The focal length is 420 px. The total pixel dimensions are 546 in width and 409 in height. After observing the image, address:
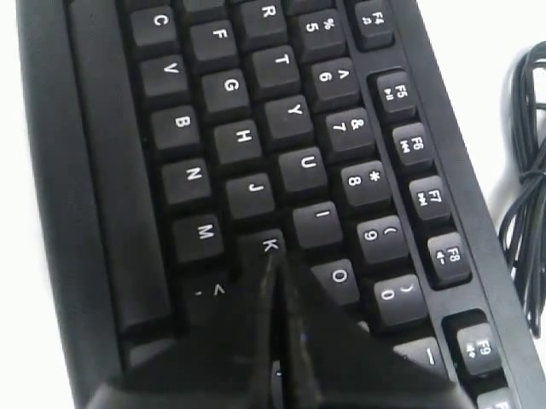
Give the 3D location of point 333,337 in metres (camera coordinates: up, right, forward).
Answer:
(-0.026, 0.010, 0.072)

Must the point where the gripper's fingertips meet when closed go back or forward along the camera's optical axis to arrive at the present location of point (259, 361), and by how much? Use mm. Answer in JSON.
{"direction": "back", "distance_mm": 57}

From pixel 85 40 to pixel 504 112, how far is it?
0.527 ft

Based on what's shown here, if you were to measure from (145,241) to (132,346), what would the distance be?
0.102ft

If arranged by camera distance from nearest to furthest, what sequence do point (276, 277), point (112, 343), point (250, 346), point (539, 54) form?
1. point (250, 346)
2. point (276, 277)
3. point (112, 343)
4. point (539, 54)

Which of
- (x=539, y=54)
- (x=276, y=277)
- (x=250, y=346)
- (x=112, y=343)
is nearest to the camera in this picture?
(x=250, y=346)

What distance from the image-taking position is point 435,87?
147 mm

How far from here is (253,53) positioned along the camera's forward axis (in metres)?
0.145

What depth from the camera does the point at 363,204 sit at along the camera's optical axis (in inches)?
5.32

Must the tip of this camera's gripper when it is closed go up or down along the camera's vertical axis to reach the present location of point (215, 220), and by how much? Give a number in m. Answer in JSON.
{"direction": "up", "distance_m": 0.023}

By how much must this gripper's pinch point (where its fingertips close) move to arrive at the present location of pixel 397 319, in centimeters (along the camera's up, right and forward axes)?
(-0.7, 3.7, 1.0)

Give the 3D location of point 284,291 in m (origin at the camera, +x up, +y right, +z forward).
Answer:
(-0.023, 0.003, 0.093)

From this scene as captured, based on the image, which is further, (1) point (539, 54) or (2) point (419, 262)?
(1) point (539, 54)

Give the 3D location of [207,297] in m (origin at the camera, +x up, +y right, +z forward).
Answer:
(-0.034, -0.020, 0.128)

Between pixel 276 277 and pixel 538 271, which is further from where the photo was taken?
pixel 538 271

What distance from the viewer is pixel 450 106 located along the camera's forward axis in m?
0.146

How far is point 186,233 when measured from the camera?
132mm

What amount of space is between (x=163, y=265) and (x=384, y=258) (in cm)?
6.9

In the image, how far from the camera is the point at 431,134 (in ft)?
0.470

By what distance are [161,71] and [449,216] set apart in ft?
0.349

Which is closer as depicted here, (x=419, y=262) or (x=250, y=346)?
(x=250, y=346)

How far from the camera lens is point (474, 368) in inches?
5.03

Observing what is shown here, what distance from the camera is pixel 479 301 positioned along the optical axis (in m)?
0.133

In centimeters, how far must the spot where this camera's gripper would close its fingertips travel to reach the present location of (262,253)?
1.8

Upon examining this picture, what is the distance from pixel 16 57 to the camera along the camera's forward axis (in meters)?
0.159

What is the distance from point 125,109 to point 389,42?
0.094 meters

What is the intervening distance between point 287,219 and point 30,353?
0.315ft
